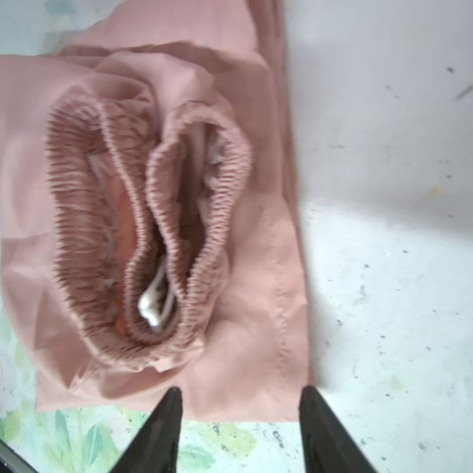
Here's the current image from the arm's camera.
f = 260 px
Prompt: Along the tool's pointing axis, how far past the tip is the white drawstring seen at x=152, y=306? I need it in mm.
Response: around 60 mm

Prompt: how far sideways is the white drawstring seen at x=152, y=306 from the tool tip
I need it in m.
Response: 0.05 m to the left

